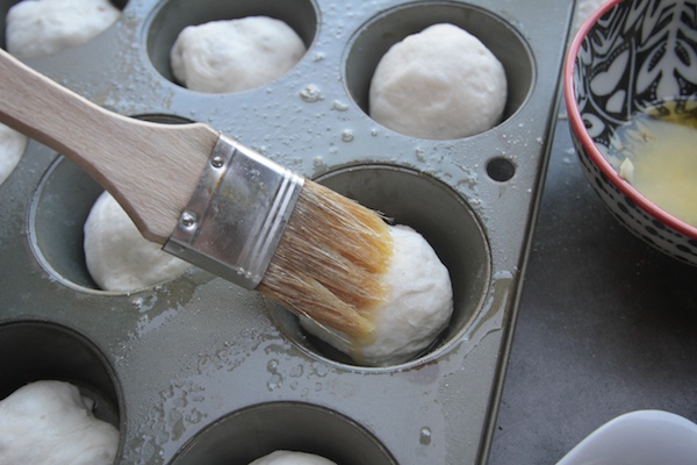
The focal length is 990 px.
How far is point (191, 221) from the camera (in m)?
0.295
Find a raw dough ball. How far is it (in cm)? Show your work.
Location: (402, 306)
Edges: (363, 363), (436, 255)
Size in the image = sqrt((436 - 363)**2 + (363 - 255)**2) = 130 px
Real size ~ 4.4 cm
Distance from the camera = focal length * real size / size in the image = 990 * 4.4 / 130 = 33.5 cm
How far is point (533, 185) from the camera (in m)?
0.344
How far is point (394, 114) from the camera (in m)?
0.376
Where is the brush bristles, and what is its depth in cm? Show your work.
Location: (331, 262)
Edges: (325, 187), (337, 329)
Size in the image = sqrt((337 - 325)**2 + (329 - 187)**2) = 143 px
Real size ~ 4.5 cm
Distance from the camera = focal length * real size / size in the image = 990 * 4.5 / 143 = 31.2 cm
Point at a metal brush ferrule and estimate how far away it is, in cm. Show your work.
Location: (236, 214)
Edges: (210, 271), (261, 156)
Size in the image = sqrt((261 - 210)**2 + (271 - 156)**2) = 126 px
Real size ~ 3.8 cm
Distance from the camera = focal length * real size / size in the image = 990 * 3.8 / 126 = 29.9 cm
